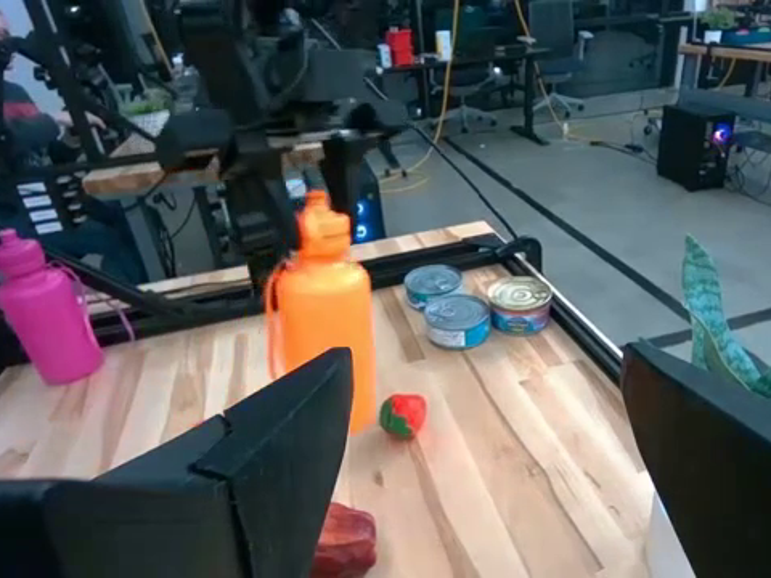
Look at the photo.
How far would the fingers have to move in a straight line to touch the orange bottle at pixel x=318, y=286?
299 mm.
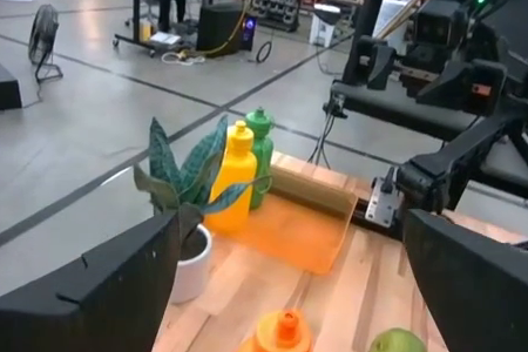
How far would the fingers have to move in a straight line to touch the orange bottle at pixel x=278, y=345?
224 mm.
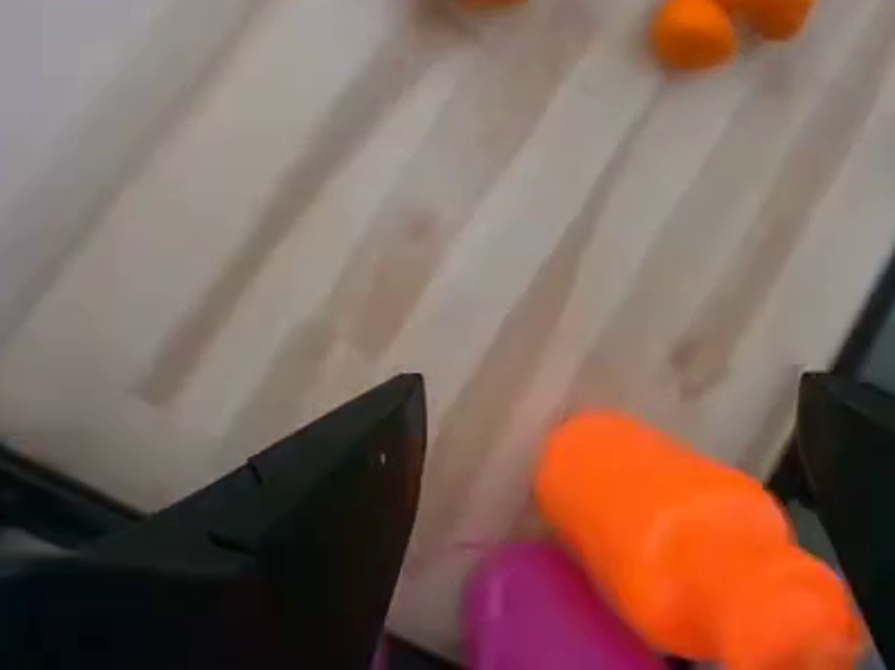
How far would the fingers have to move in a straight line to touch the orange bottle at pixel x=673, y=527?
177 mm.
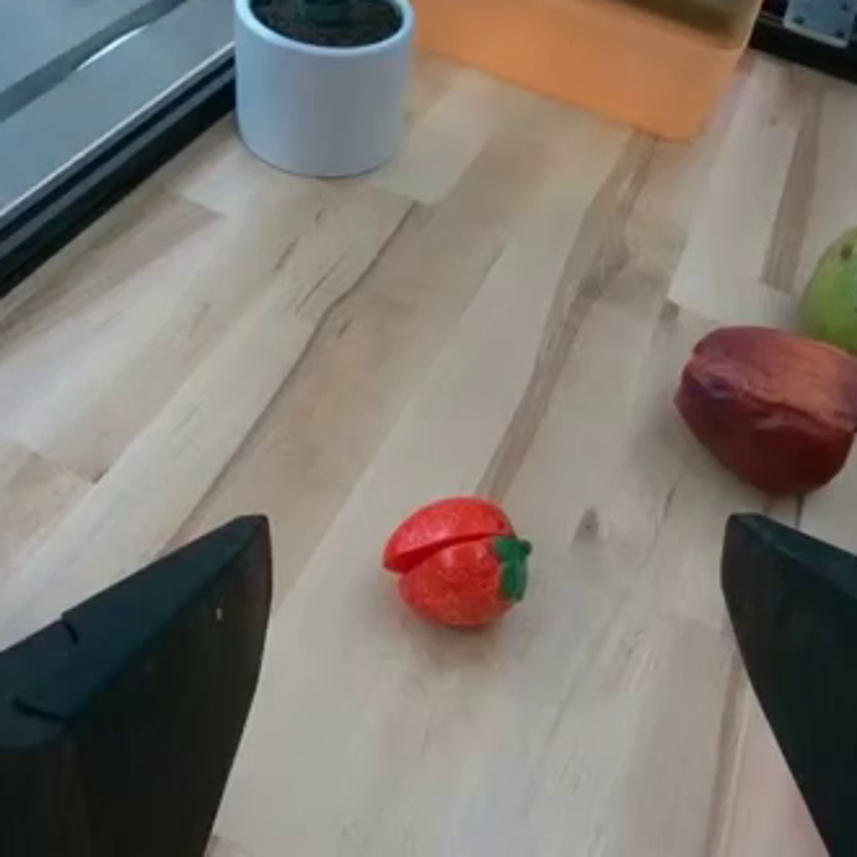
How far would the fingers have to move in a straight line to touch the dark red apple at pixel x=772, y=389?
262 mm.
